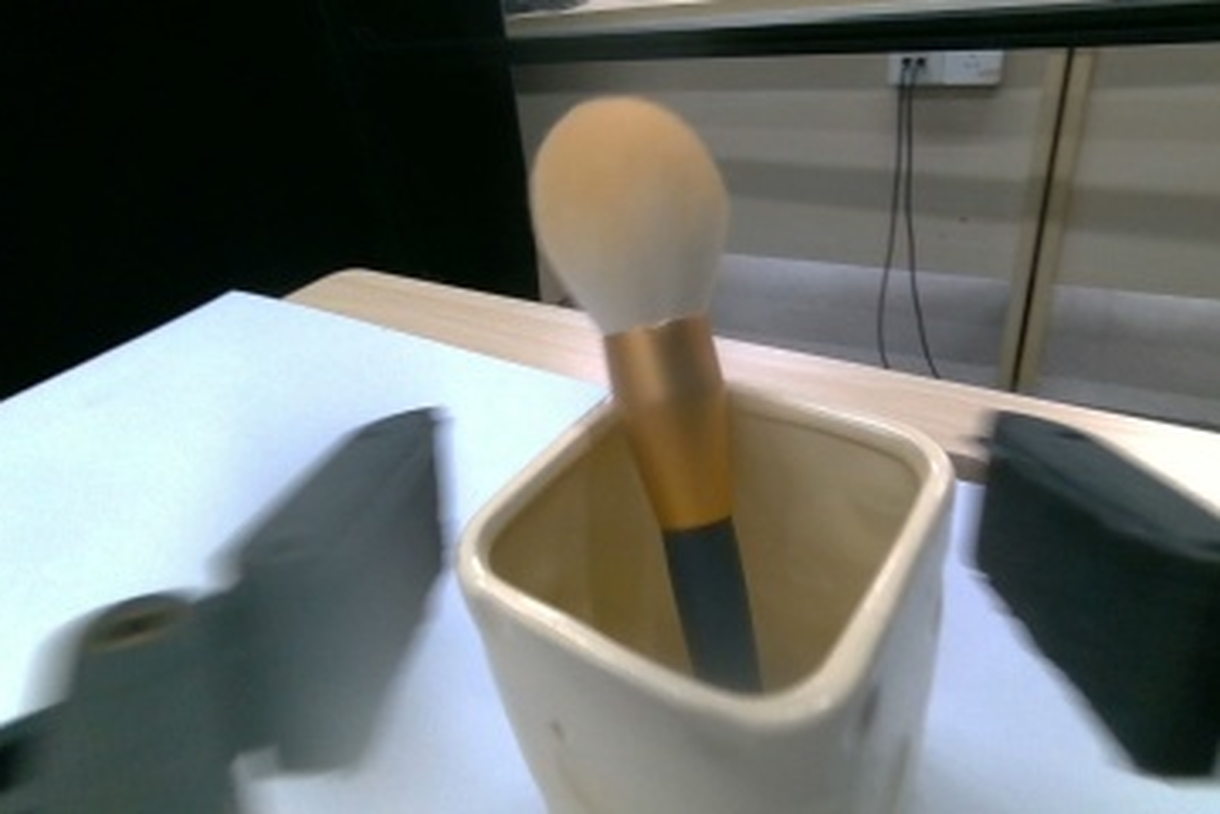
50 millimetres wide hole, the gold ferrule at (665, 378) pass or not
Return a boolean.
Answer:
true
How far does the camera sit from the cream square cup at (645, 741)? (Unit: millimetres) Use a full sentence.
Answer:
The distance from the camera to the cream square cup at (645, 741) is 123 millimetres.
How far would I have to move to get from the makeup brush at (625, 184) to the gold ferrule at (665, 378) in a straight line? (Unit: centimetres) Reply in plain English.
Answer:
Straight-line distance, the makeup brush at (625, 184) to the gold ferrule at (665, 378): 4.1 centimetres.
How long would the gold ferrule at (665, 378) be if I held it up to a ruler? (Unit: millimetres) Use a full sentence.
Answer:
Based on the photo, the length of the gold ferrule at (665, 378) is estimated at 45 millimetres.
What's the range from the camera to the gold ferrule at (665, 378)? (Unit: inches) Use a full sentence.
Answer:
The gold ferrule at (665, 378) appears at a camera distance of 6.3 inches.
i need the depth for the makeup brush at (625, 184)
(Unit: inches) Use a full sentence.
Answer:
The makeup brush at (625, 184) appears at a camera distance of 5.9 inches.
